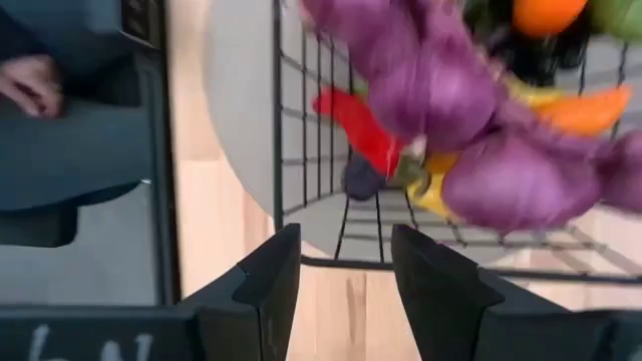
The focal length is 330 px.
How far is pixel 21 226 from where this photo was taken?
489 mm

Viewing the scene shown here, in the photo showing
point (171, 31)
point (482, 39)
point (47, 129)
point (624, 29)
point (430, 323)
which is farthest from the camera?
point (47, 129)

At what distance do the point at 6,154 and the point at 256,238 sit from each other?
1.422 ft

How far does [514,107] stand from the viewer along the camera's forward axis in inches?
5.79

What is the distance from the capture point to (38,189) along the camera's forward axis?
1.562 ft

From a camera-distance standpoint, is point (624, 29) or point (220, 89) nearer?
point (624, 29)

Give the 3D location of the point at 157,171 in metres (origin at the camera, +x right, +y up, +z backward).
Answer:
(-0.166, 0.007, -0.327)

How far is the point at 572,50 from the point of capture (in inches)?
8.15

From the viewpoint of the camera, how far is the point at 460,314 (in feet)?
0.211

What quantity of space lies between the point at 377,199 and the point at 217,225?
166mm

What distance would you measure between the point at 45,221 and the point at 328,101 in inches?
19.32

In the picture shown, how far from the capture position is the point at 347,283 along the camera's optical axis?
1.039 feet

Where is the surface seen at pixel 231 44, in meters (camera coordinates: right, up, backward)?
(-0.087, 0.130, -0.311)

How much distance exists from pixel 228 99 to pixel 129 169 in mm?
250

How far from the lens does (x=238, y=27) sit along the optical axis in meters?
0.309

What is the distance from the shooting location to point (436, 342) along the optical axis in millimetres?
74

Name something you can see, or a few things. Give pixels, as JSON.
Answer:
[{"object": "string", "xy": [430, 90]}]

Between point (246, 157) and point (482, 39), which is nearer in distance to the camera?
point (482, 39)
